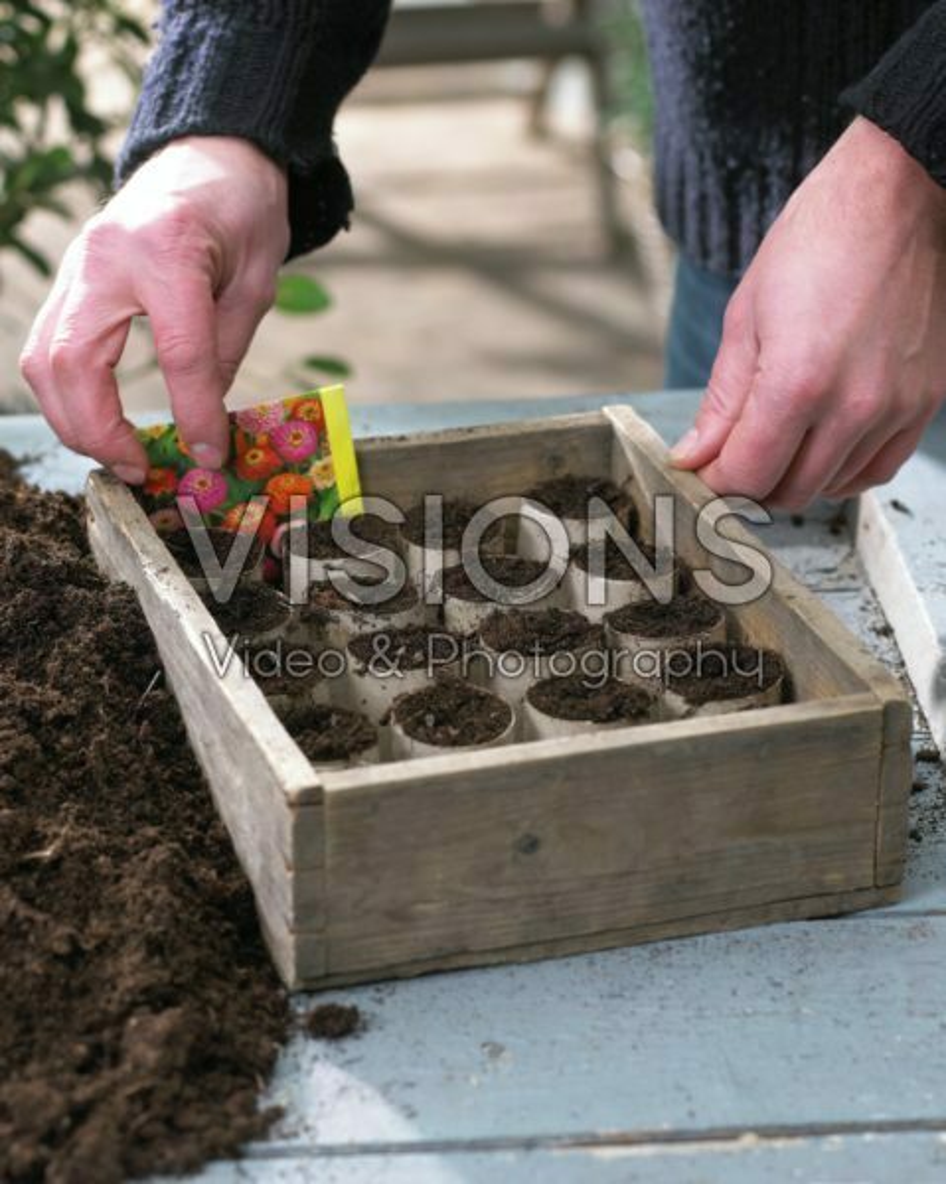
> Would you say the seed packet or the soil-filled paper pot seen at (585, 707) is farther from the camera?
The seed packet
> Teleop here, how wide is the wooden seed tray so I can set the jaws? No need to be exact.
24 cm
